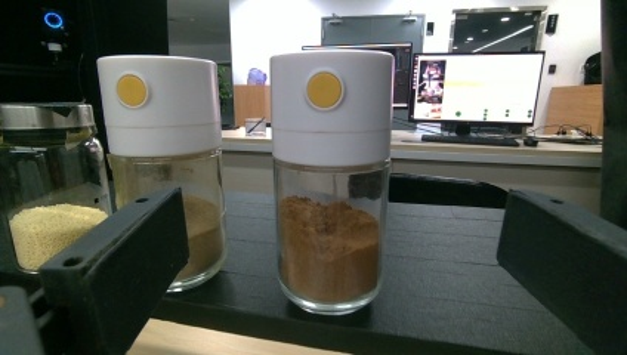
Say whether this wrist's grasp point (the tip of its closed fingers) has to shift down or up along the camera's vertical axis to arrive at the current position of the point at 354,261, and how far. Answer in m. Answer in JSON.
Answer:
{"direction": "down", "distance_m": 0.034}

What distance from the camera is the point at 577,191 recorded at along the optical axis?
4.452 feet

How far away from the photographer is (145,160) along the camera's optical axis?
0.157 m

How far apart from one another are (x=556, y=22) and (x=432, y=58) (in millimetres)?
3169

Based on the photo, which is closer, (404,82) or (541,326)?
(541,326)

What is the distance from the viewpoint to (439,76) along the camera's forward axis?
1614mm

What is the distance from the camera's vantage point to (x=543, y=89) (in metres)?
3.824

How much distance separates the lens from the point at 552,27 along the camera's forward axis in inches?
143.46

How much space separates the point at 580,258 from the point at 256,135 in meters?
1.702

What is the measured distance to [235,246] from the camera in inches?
9.52

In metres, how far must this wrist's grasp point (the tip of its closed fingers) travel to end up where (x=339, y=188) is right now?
0.029

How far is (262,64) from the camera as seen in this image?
446.2cm

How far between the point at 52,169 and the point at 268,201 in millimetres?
190

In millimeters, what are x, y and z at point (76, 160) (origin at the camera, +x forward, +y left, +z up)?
(200, 149, 10)

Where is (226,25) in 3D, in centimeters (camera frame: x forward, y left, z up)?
(451.8, 121.1, 212.9)

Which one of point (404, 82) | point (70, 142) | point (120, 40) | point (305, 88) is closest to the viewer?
point (305, 88)

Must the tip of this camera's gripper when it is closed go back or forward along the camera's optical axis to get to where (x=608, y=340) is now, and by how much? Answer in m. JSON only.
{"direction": "back", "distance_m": 0.049}

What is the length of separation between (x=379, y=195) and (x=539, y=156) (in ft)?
4.985

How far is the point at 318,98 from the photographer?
13.0 cm

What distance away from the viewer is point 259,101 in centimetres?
441.8

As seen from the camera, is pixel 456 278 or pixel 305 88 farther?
pixel 456 278

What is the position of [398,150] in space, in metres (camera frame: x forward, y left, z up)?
(1.474, -0.394, 0.120)

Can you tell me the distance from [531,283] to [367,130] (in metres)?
0.079

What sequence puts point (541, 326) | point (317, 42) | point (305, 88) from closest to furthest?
point (305, 88)
point (541, 326)
point (317, 42)

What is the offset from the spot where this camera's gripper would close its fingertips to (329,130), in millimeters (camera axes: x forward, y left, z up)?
(21, 2, 25)

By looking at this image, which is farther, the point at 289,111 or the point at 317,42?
the point at 317,42

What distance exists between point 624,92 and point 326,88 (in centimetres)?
131.7
